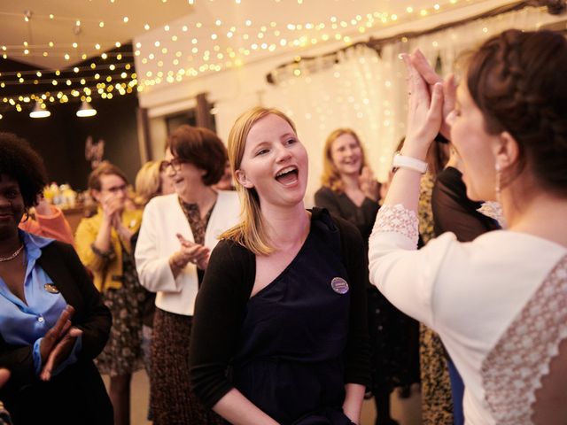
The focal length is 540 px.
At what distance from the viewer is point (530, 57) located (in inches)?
32.8

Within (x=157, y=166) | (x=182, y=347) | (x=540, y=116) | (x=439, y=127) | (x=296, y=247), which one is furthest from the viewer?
(x=157, y=166)

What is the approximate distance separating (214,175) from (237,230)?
1.11m

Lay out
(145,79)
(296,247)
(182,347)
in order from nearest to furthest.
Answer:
1. (296,247)
2. (182,347)
3. (145,79)

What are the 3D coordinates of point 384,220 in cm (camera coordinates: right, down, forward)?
(20, 2, 108)

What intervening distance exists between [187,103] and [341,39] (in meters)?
2.32

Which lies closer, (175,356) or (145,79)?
(175,356)

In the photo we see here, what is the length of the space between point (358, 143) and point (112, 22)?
105 inches

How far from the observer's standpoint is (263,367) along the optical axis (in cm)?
142

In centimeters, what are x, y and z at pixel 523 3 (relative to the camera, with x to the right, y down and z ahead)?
(166, -145, 372)

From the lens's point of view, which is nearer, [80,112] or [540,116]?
[540,116]

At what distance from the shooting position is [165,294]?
2.50 metres

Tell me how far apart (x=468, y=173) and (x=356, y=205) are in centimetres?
250

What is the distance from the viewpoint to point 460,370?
956 mm

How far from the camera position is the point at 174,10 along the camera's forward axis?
580cm

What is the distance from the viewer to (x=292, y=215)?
1.58 metres

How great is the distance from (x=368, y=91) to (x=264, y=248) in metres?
3.84

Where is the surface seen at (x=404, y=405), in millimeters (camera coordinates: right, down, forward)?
(831, 1324, 3686)

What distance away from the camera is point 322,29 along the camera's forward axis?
5.22m

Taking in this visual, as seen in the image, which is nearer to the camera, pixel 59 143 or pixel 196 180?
pixel 196 180

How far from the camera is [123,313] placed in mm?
3203

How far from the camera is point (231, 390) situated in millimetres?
1412

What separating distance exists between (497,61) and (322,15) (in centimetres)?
463
